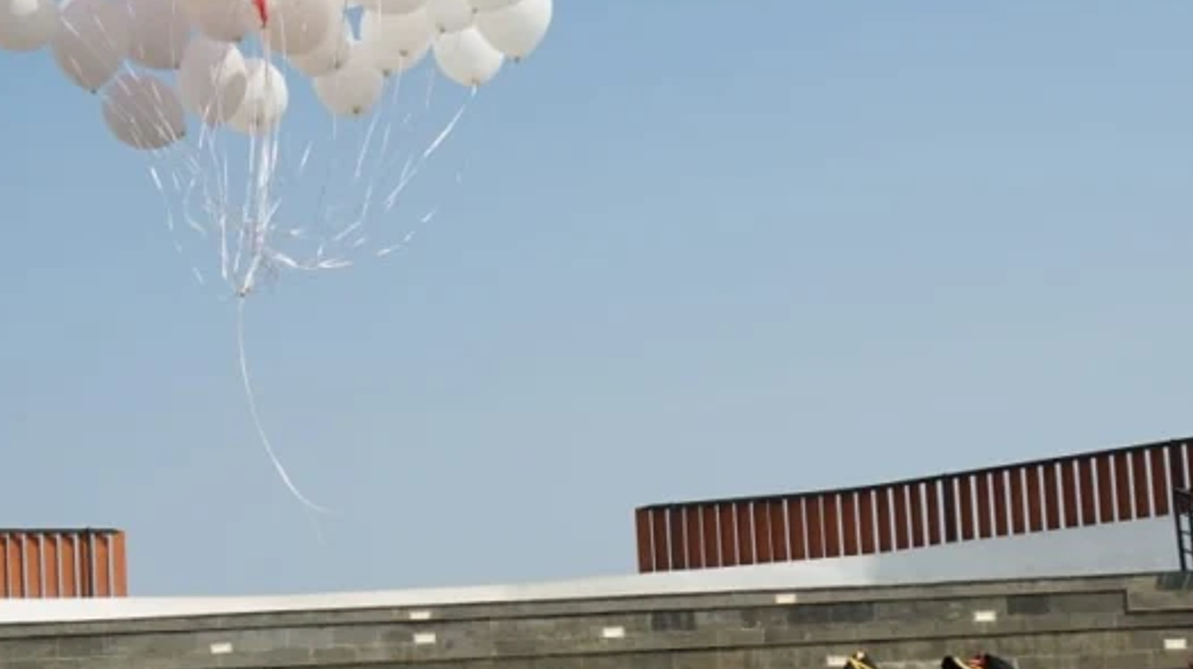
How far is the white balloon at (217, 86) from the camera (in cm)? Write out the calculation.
Edges: (212, 40), (212, 124)
Real size: about 38.3 cm
Size in pixels = 124 - 40 = 84 px
Focal length: about 2160 px
Distance from the camera = focal length * real size / size in pixels = 2160 * 38.3 / 84 = 984.9 cm
